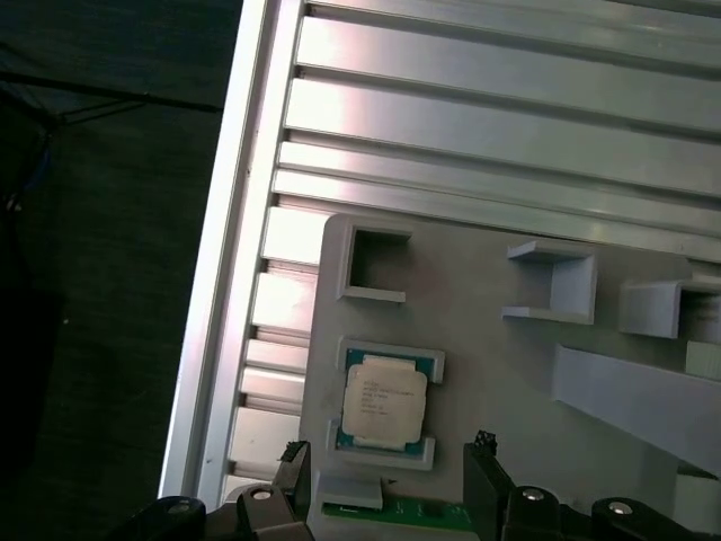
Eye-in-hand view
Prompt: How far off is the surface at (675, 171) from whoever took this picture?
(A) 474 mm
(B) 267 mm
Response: B

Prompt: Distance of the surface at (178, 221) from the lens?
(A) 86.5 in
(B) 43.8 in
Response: B

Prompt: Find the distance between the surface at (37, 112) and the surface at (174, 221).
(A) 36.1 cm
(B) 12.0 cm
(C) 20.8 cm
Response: A

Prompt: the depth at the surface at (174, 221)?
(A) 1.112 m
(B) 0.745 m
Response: A

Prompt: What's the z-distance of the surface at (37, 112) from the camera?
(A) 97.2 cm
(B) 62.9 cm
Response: A

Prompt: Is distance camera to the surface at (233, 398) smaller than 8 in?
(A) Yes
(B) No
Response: B

